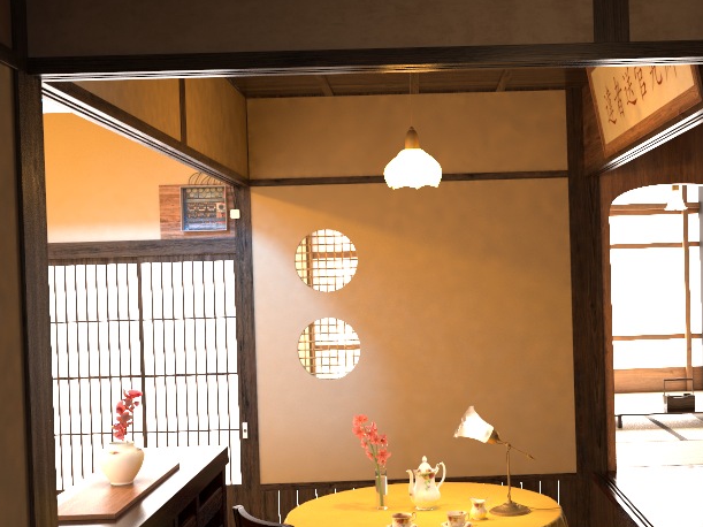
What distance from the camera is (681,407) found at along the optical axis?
8.76 metres

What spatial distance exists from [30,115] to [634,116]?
307cm

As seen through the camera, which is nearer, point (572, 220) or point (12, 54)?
point (12, 54)

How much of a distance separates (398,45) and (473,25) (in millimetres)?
227

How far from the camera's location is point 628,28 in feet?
9.68

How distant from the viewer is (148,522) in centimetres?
377

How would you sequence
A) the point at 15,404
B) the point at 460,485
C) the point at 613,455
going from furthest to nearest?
the point at 613,455 > the point at 460,485 > the point at 15,404

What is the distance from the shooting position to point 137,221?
22.9 feet

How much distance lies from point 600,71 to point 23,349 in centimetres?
374

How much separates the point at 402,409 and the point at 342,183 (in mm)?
1572

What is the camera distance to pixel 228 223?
6947mm

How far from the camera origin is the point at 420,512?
4799 mm

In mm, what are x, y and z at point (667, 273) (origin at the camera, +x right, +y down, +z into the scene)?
(4782, 145, 15088)

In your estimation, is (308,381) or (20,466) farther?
(308,381)

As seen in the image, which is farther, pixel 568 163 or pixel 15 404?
pixel 568 163

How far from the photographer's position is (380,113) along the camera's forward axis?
22.6 ft

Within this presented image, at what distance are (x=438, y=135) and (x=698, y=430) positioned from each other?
3.50m

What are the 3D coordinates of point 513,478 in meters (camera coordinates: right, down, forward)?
(1.10, 1.45, 6.80)

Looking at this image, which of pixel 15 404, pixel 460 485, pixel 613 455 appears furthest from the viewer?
pixel 613 455

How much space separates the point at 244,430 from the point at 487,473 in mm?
1660

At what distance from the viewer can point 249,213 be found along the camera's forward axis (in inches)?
273

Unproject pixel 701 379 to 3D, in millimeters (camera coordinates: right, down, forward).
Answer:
(3828, 1266, 10870)

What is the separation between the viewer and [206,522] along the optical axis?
190 inches
